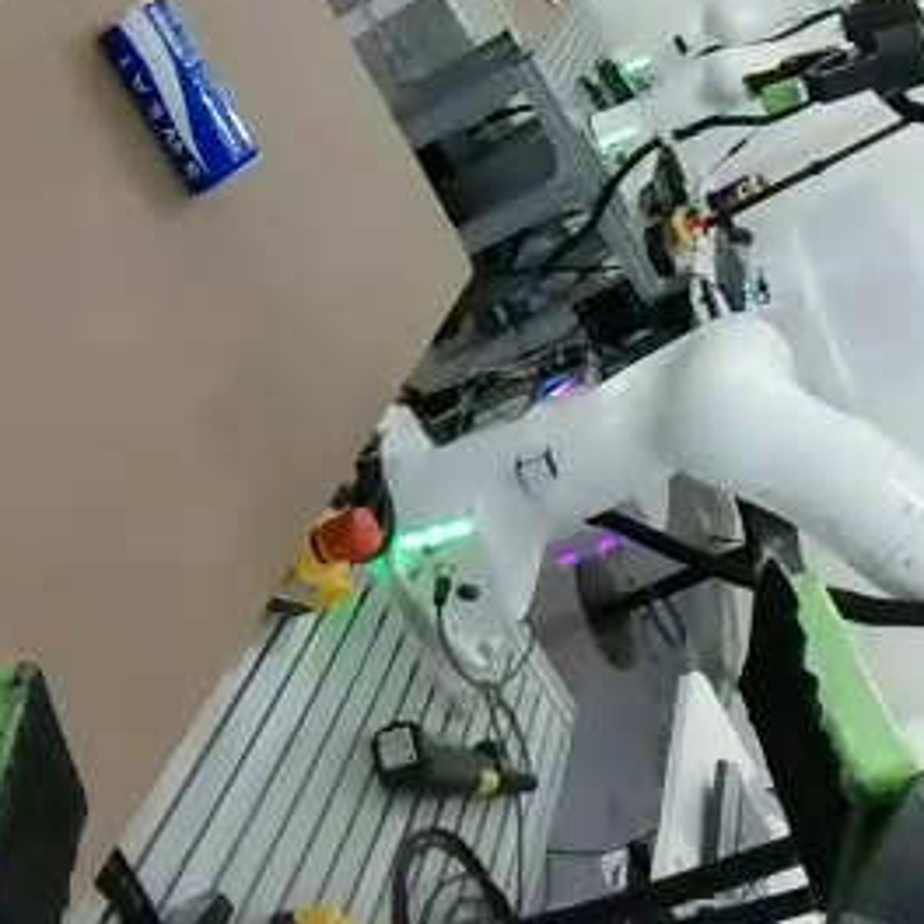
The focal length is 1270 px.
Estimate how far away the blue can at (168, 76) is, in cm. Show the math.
Real size ~ 12.7 cm
Opposite edges: (131, 14), (228, 176)
Apparent size = sqrt((228 - 131)**2 + (176 - 14)**2) = 189 px
Distance from the camera = focal length * real size / apparent size = 1270 * 12.7 / 189 = 85.3 cm
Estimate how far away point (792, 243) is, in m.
3.12
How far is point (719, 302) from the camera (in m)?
2.90
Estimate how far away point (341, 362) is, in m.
0.95
